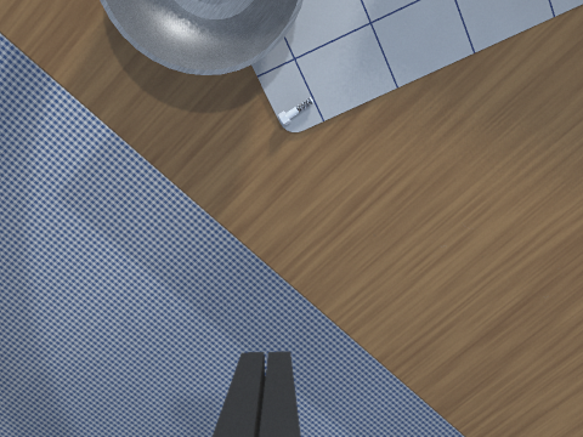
farther from viewpoint the bolt at [294, 111] vs the spot at [406, 367] ... the spot at [406, 367]
farther from viewpoint the spot at [220, 330] vs the spot at [524, 338] ... the spot at [220, 330]
farther from viewpoint the spot at [501, 274] vs the spot at [11, 146] ... the spot at [11, 146]
the spot at [524, 338] to the bolt at [294, 111] straight line ... 0.254 m
estimated depth of the spot at [168, 202] ... 1.288 m
